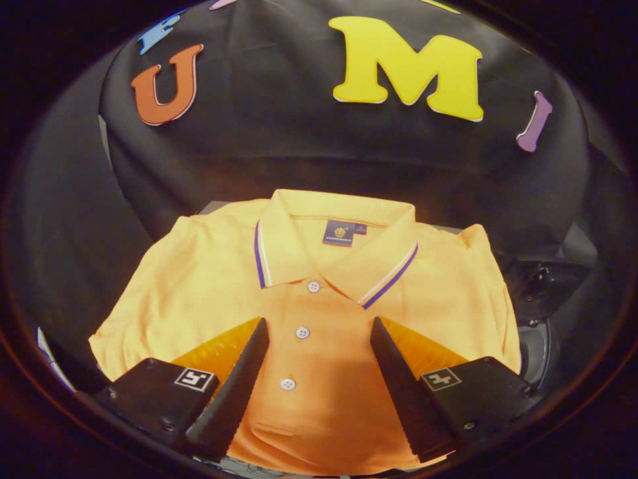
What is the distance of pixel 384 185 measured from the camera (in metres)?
0.57

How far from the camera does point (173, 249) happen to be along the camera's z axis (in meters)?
0.21

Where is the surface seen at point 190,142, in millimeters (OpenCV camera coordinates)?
(-379, -333, 500)

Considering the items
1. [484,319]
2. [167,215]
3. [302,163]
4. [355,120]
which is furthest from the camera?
[167,215]

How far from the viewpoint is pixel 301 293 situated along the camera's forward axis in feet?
0.59

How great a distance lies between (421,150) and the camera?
472 millimetres

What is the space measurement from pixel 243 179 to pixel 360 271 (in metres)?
0.54

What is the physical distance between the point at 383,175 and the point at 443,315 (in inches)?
18.97

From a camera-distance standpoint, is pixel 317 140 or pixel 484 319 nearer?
pixel 484 319

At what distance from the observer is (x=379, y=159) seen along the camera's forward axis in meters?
0.51

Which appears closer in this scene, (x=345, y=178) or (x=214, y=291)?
(x=214, y=291)

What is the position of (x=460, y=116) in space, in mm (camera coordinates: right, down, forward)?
(337, -347, 360)

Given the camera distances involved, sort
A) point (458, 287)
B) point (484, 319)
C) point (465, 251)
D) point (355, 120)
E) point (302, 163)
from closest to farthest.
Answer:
1. point (484, 319)
2. point (458, 287)
3. point (465, 251)
4. point (355, 120)
5. point (302, 163)

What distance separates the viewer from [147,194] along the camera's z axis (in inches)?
24.52

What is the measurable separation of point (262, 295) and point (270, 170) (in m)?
0.49

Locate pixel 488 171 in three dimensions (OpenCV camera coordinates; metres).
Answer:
(0.507, -0.242, 0.480)

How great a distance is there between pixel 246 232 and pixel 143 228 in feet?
2.52

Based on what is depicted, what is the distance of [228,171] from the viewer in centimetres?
58.1

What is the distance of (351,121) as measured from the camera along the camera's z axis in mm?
436

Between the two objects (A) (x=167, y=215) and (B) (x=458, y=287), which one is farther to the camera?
(A) (x=167, y=215)

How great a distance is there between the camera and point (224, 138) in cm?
49.7

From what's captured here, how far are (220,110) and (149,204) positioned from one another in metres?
0.51
